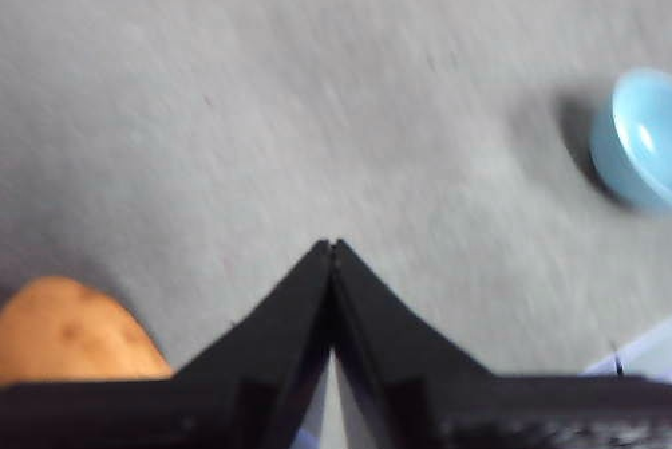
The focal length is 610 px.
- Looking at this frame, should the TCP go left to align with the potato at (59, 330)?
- Yes
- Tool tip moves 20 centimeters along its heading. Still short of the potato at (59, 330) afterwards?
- No
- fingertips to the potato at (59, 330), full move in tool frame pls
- 11.7 centimeters left, 9.8 centimeters down, 11.1 centimeters forward
